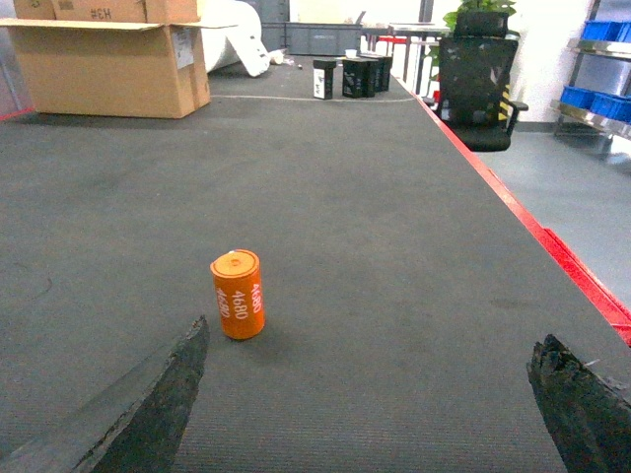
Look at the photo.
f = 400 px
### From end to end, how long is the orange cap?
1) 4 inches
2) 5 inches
1

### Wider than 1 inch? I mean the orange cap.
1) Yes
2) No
1

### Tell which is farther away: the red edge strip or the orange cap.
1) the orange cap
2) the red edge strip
2

